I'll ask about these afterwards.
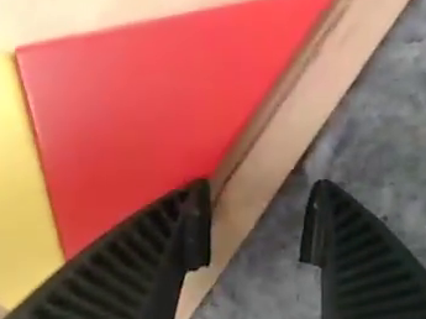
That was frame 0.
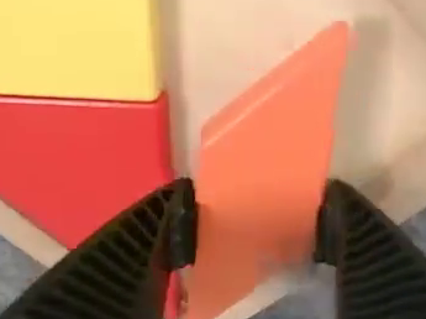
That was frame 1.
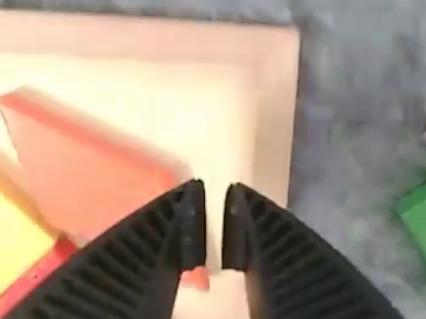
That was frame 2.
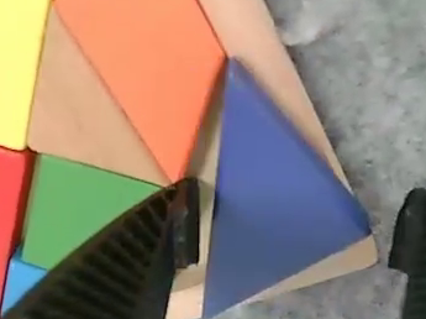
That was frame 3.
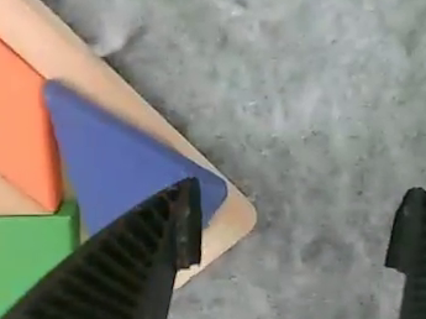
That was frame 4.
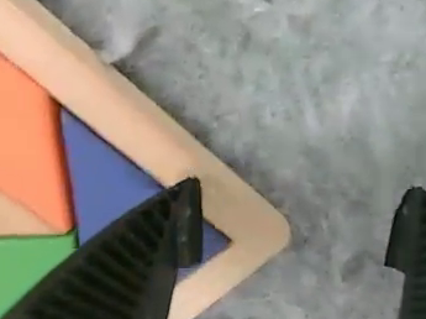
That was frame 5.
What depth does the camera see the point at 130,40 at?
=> 133 mm
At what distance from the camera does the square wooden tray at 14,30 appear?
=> 121 mm
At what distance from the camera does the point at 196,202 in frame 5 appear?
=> 126 mm
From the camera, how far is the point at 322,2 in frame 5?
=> 130 mm
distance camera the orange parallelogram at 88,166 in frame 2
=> 159 mm
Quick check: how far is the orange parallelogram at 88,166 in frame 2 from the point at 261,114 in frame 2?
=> 51 mm
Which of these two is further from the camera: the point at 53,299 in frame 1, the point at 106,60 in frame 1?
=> the point at 106,60 in frame 1
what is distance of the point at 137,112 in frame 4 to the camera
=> 150 mm
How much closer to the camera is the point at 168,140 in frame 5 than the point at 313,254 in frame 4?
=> 44 mm
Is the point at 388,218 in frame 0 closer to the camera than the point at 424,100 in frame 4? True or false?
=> true
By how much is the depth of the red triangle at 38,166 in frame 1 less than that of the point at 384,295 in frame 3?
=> 22 mm
